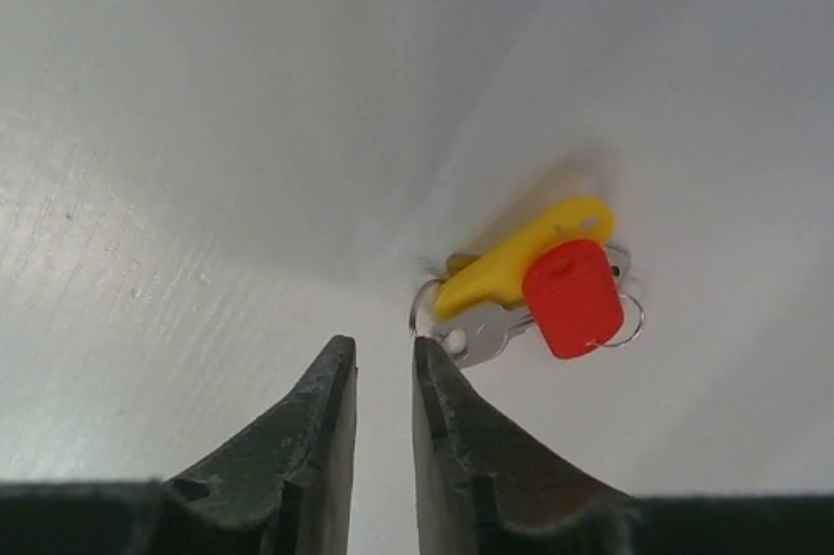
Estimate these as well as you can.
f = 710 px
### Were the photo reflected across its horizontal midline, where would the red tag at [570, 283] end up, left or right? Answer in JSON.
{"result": "right"}

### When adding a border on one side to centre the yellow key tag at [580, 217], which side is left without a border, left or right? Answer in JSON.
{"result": "left"}

